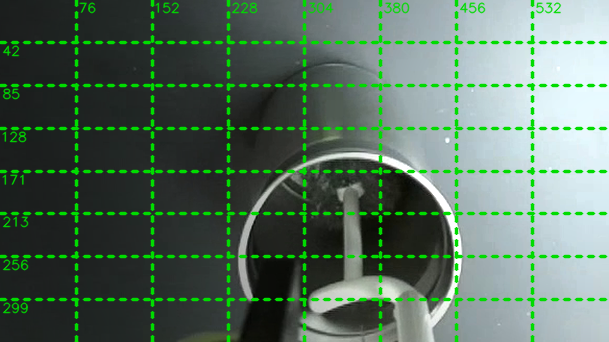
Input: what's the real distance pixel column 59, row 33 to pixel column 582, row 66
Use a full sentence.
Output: Pixel column 582, row 66 lies at a distance from pixel column 59, row 33 of about 34 cm.
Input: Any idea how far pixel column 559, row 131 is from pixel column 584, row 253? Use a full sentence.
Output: From pixel column 559, row 131 to pixel column 584, row 253 it is 9 cm.
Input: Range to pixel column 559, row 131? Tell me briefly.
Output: Pixel column 559, row 131 is at a depth of 51 cm.
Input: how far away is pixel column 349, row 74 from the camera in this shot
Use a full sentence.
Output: Looking through the camera, pixel column 349, row 74 is about 48 cm away.
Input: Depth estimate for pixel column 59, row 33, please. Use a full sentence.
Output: From the viewpoint of this photo, pixel column 59, row 33 is 50 cm away.
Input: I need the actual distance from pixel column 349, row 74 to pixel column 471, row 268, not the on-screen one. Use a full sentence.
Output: The vector from pixel column 349, row 74 to pixel column 471, row 268 has a length of 17 cm.
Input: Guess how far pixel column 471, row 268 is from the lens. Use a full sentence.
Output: From where the picture was taken, pixel column 471, row 268 is about 53 cm away.
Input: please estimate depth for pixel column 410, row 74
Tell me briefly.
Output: The scene depth at pixel column 410, row 74 is 50 cm.
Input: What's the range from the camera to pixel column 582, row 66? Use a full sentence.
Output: Looking through the camera, pixel column 582, row 66 is about 50 cm away.
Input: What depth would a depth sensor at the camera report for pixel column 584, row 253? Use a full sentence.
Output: The distance between the lens and pixel column 584, row 253 is 53 cm.
